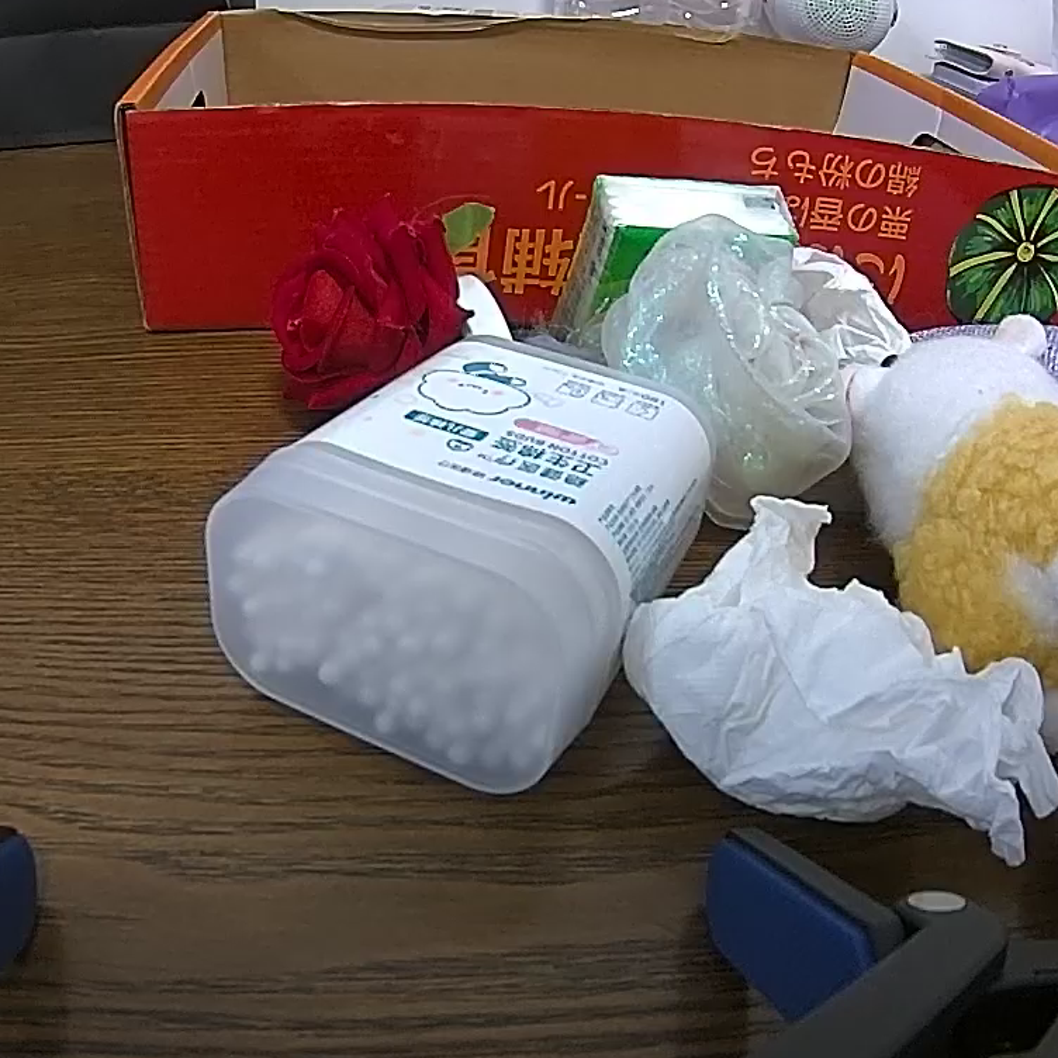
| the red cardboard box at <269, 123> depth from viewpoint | 26.5 cm |
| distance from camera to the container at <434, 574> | 15.5 cm |
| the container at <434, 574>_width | 6.1 cm |
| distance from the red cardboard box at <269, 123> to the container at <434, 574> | 17.0 cm |
